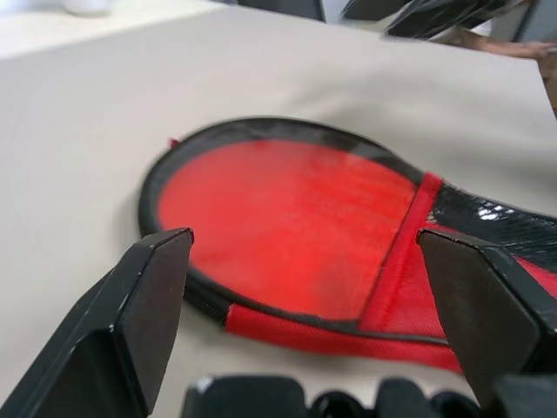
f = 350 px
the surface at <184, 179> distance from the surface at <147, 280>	155 mm
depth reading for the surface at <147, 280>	69 mm
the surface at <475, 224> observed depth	204 mm
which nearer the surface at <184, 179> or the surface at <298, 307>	The surface at <298, 307>
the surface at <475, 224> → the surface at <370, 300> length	96 mm
